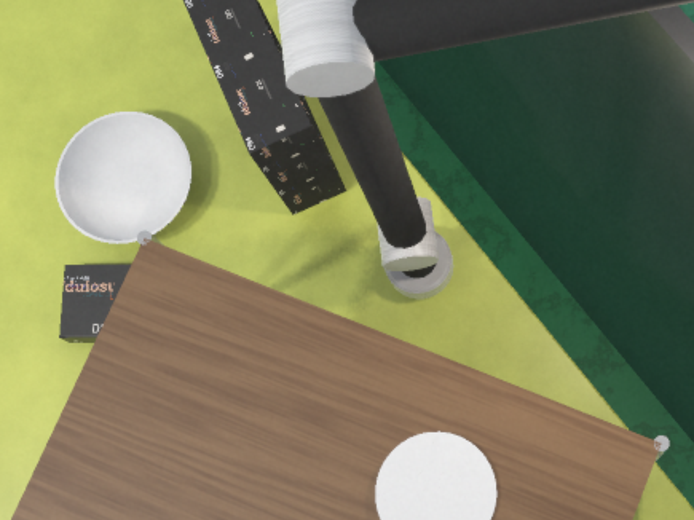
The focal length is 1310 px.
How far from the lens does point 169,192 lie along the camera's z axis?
138.5cm

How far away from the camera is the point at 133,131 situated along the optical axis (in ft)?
4.564

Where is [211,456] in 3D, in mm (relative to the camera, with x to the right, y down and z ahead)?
(-103, 150, 1009)

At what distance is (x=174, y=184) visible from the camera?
4.536 feet

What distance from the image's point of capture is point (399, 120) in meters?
2.265

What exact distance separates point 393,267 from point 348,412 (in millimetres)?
233

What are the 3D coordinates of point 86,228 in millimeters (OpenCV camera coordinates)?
(-262, -31, 1360)

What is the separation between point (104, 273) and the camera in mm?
1348

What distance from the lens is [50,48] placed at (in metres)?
1.450

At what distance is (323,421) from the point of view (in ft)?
3.289

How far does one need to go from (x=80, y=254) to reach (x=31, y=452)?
0.207 metres

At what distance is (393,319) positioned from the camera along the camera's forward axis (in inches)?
52.05

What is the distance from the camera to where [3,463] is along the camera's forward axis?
1348 mm

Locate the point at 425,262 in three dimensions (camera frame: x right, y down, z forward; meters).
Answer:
(0.072, 0.002, 1.200)
